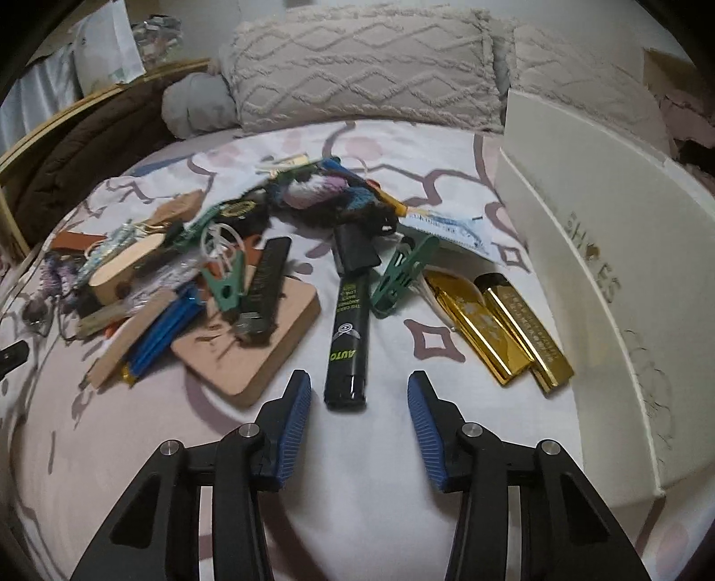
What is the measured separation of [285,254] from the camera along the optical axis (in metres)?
0.160

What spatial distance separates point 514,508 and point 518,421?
0.041m

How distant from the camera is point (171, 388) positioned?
125mm

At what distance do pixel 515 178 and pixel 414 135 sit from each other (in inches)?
5.72

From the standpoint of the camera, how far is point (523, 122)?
160mm

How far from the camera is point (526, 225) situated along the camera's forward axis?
18.3 centimetres

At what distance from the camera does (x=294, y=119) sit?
53.2 cm

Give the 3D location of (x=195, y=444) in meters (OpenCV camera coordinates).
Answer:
(-0.080, 0.067, 0.104)

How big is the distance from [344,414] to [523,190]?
0.207 metres

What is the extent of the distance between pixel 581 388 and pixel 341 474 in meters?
0.124

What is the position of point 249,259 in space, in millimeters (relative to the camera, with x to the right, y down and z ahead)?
(-77, -33, 178)

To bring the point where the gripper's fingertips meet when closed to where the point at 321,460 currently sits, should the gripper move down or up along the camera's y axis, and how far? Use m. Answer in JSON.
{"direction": "down", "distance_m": 0.027}

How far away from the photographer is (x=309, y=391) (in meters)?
0.119

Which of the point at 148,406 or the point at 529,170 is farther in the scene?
the point at 529,170

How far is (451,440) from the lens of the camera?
2.80 inches

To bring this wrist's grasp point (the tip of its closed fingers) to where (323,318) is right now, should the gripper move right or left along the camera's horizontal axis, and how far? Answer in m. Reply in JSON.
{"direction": "left", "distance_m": 0.022}

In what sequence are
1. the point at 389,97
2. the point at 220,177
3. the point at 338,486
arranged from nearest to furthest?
the point at 338,486 < the point at 220,177 < the point at 389,97

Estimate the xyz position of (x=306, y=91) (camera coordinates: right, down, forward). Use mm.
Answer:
(-123, -493, 480)

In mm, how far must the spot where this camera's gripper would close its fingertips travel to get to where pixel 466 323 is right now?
61

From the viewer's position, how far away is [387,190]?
0.784 feet

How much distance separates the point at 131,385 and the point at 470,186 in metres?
0.338

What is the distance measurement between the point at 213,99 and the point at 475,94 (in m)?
0.698

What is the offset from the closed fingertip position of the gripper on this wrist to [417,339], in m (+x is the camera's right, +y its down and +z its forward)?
(0.028, -0.020, 0.009)

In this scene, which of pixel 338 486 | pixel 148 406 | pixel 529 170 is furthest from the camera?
pixel 529 170

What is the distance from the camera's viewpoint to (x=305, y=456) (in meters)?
0.102

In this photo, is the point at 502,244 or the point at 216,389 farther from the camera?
the point at 502,244

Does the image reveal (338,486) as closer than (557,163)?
Yes
